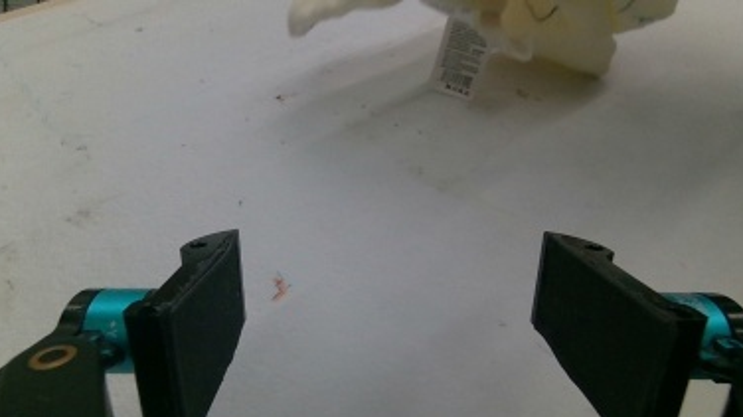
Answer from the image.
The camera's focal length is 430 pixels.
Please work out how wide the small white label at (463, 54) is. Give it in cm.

2.6 centimeters, roughly.

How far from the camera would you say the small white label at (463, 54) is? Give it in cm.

25.6 centimeters or so.

